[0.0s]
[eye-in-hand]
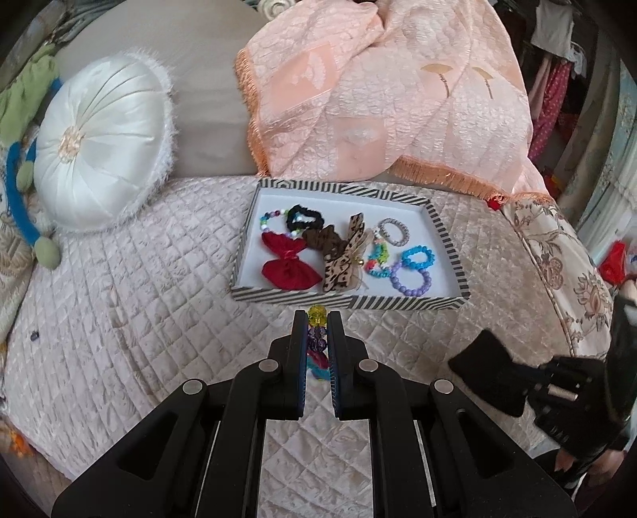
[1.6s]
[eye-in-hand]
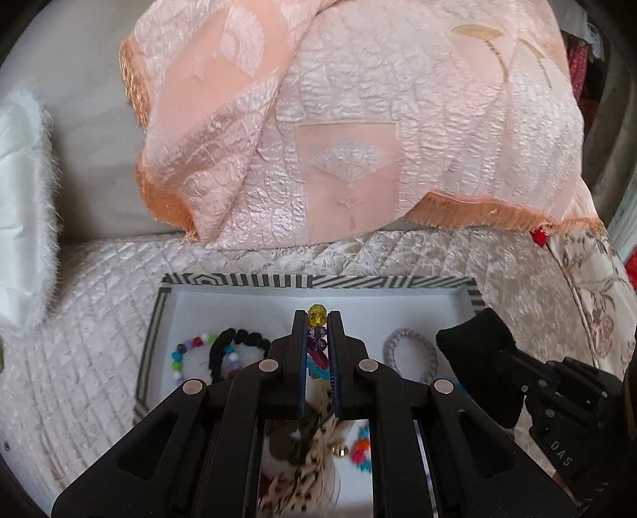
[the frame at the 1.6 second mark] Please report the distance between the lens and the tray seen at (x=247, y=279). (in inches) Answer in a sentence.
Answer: The camera is 8.8in from the tray seen at (x=247, y=279).
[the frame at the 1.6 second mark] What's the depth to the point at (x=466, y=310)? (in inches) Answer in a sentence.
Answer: I'd estimate 9.3in.
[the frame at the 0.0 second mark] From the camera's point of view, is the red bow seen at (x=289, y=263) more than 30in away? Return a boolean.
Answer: false
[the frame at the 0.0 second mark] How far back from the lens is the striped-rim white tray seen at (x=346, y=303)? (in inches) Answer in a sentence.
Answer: The depth is 11.7in.
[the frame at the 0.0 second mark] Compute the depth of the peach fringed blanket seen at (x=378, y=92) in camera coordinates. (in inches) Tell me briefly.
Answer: 15.4in.
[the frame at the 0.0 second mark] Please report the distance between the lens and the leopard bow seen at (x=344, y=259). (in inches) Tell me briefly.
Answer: Roughly 12.9in.
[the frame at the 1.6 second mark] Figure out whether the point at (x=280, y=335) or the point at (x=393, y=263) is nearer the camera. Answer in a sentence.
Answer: The point at (x=280, y=335) is nearer.
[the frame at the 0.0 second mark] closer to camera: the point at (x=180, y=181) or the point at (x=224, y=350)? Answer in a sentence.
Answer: The point at (x=224, y=350) is closest.
